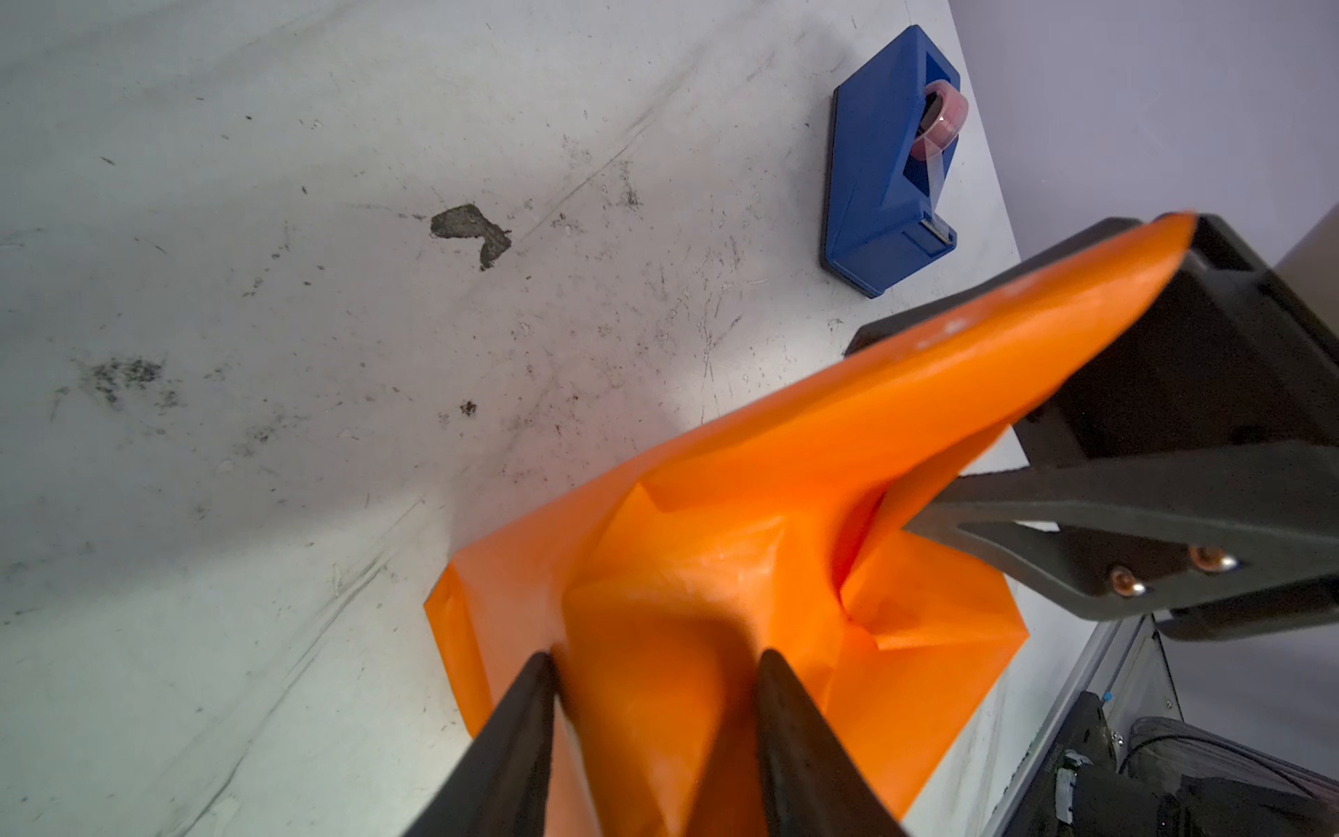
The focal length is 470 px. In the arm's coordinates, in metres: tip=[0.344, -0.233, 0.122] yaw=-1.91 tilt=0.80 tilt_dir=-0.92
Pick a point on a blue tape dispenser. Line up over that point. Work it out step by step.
Blue tape dispenser: at (888, 166)
Where the gripper would land: (652, 685)
Gap right in the image ≈ 0.215 m
Gap up in the image ≈ 0.231 m
Image right, in the arm's axes = (cos(yaw), sin(yaw)) = (cos(-1.91), sin(-1.91)) = (-0.333, -0.943)
Image up, in the arm's axes = (-sin(yaw), cos(yaw)) = (0.943, -0.333)
Move = gap right × image right + gap up × image up = 0.215 × (-0.333, -0.943) + 0.231 × (0.943, -0.333) = (0.146, -0.280) m
New position = tip + move = (0.344, -0.233) + (0.146, -0.280) = (0.490, -0.513) m
Distance to move = √(0.146² + (-0.280)²) = 0.316 m
Lined up before the move (within 0.02 m)? 0.316 ≥ 0.02, so no
